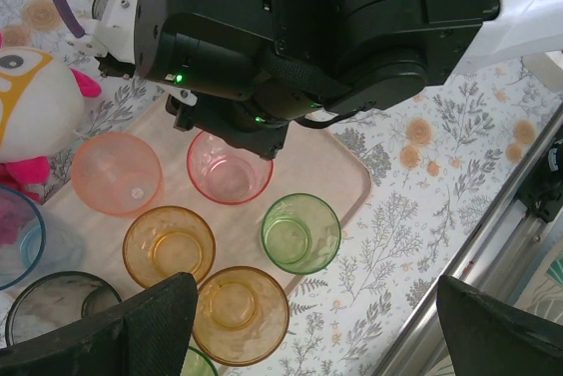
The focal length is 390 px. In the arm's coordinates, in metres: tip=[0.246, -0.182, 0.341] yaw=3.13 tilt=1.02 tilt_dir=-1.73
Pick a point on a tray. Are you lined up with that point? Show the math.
Tray: at (340, 182)
Where the gripper would land, going straight down: (262, 284)
Gap right in the image: about 0.108 m
Gap up in the image: about 0.132 m
Image right, in the arm's axes = (cos(yaw), sin(yaw)) = (cos(3.13), sin(3.13)) = (-1.000, 0.012)
Image up, in the arm's axes = (-sin(yaw), cos(yaw)) = (-0.012, -1.000)
Move = gap right * image right + gap up * image up = 0.108 * (-1.000, 0.012) + 0.132 * (-0.012, -1.000) = (-0.110, -0.131) m
New position = tip + move = (0.246, -0.182) + (-0.110, -0.131) = (0.136, -0.313) m
Length of the move = sqrt((-0.110)^2 + (-0.131)^2) = 0.171 m
Lined up (within 0.02 m)? 0.171 >= 0.02, so no
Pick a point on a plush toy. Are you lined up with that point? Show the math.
Plush toy: at (25, 82)
Where the gripper would land, going straight down: (262, 284)
Gap right in the image: about -0.224 m
Gap up in the image: about 0.185 m
Image right, in the arm's axes = (cos(yaw), sin(yaw)) = (cos(3.13), sin(3.13)) = (-1.000, 0.012)
Image up, in the arm's axes = (-sin(yaw), cos(yaw)) = (-0.012, -1.000)
Move = gap right * image right + gap up * image up = -0.224 * (-1.000, 0.012) + 0.185 * (-0.012, -1.000) = (0.222, -0.188) m
New position = tip + move = (0.246, -0.182) + (0.222, -0.188) = (0.468, -0.370) m
Length of the move = sqrt(0.222^2 + (-0.188)^2) = 0.291 m
Lined up (within 0.02 m)? 0.291 >= 0.02, so no
